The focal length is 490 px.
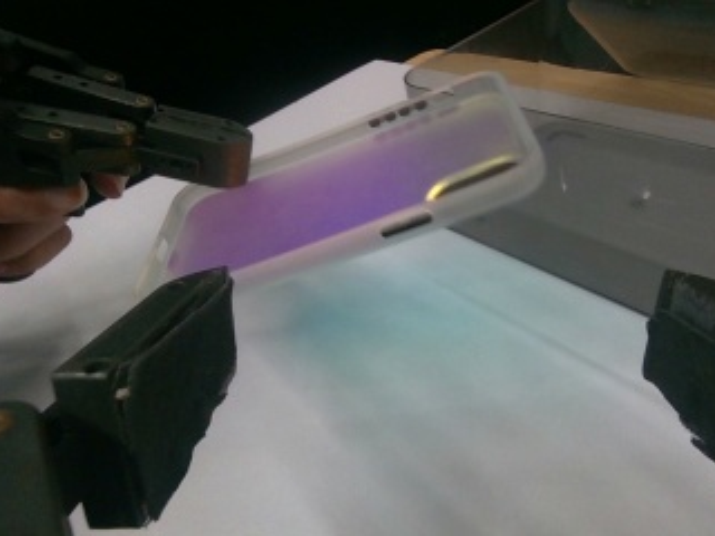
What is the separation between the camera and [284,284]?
0.32 meters

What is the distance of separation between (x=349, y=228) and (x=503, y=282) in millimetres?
152

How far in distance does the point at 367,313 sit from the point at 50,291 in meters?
0.26

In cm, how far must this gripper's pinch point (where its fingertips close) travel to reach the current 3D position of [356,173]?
7.7

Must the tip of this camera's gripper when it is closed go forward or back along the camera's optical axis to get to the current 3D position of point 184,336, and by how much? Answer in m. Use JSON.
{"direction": "back", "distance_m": 0.038}

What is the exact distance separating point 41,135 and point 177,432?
152mm

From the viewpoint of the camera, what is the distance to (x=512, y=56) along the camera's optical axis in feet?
1.09

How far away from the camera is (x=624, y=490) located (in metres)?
0.18

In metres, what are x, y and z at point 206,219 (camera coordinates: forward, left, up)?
(0.205, 0.062, 0.020)

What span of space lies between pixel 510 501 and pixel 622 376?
79 millimetres

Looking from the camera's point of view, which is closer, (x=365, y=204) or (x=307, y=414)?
(x=365, y=204)

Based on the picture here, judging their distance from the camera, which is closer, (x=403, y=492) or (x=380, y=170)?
(x=380, y=170)

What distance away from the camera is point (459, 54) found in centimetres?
29.7

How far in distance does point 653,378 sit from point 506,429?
0.440 feet

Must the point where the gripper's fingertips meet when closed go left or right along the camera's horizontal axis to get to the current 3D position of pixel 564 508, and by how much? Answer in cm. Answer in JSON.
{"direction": "right", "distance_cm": 6.3}

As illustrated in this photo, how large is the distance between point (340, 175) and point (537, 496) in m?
0.15

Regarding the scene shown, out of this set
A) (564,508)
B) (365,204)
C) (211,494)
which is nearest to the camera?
(365,204)

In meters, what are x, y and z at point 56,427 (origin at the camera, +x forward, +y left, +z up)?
(0.063, 0.037, -0.020)

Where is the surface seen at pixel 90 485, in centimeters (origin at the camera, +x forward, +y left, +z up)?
(6.5, 3.4, -2.8)

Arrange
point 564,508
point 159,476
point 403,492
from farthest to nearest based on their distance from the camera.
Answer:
point 403,492 → point 564,508 → point 159,476

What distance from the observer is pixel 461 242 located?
31.0 centimetres

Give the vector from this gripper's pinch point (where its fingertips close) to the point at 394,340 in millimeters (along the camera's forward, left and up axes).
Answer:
(152, -4, -33)

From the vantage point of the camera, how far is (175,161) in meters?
0.20

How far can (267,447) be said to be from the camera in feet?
0.77

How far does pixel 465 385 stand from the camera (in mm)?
232

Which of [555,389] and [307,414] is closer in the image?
[555,389]

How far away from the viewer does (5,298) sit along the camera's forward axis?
0.39m
